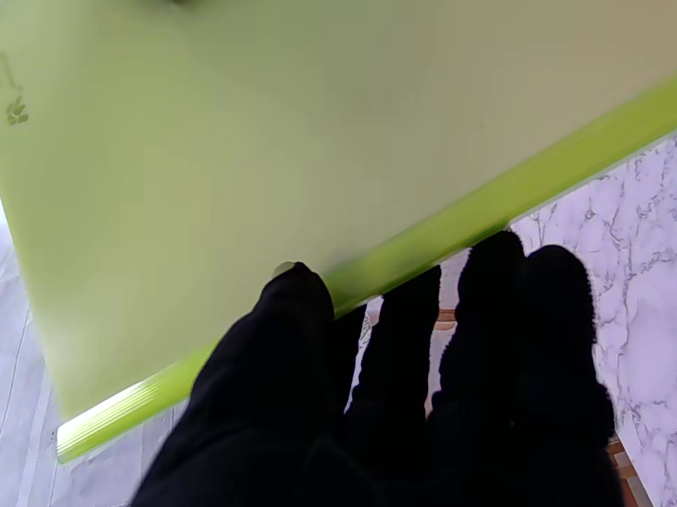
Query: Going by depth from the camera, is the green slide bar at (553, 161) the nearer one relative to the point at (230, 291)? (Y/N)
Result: Y
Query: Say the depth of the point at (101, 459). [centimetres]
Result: 54.6 centimetres
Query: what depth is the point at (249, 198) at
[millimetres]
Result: 150 millimetres
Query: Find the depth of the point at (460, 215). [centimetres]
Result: 11.0 centimetres
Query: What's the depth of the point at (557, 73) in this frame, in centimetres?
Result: 12.1 centimetres
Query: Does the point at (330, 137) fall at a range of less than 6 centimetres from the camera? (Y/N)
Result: N
